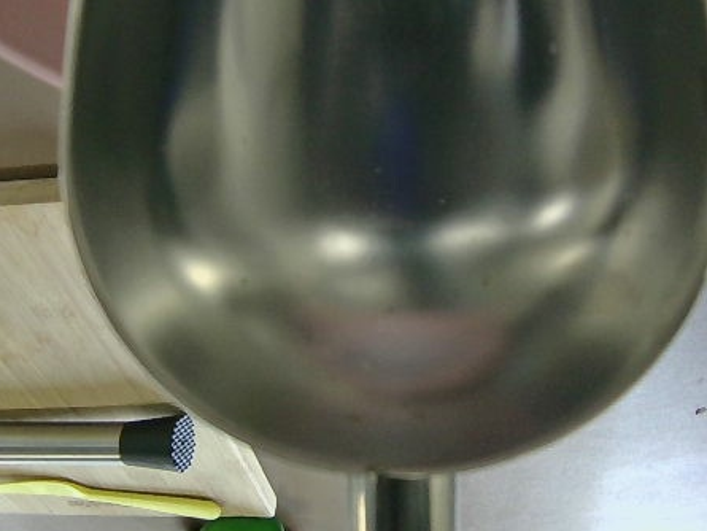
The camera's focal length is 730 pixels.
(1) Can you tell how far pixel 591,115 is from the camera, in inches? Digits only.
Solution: 4.6
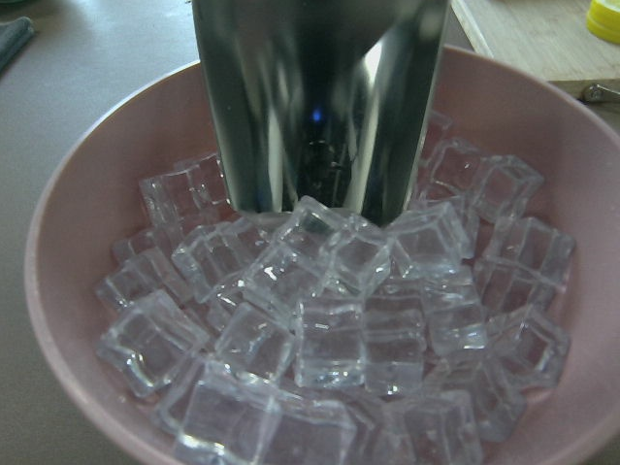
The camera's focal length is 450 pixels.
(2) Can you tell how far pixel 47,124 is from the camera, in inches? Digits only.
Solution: 13.8
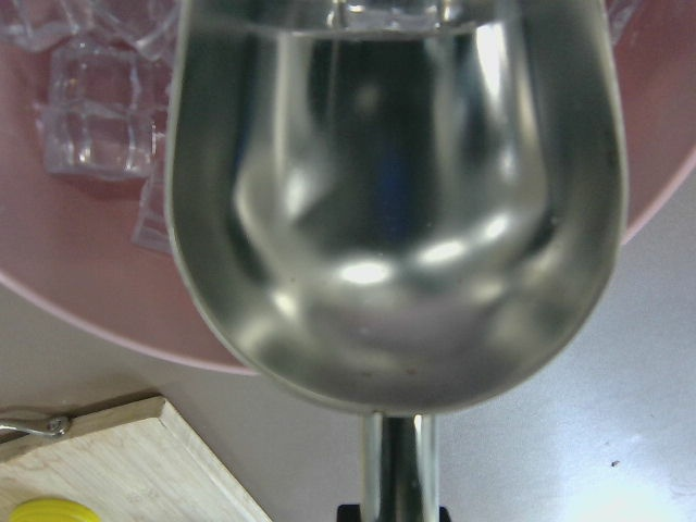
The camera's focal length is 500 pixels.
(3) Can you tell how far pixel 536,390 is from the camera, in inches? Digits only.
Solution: 13.1
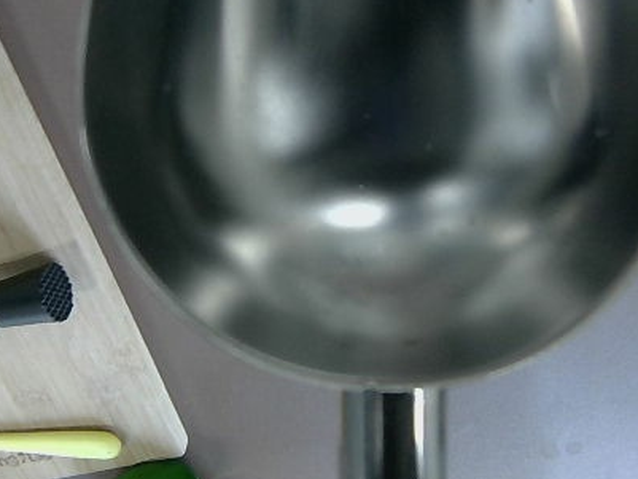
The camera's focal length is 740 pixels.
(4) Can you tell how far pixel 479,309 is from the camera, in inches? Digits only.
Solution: 4.4
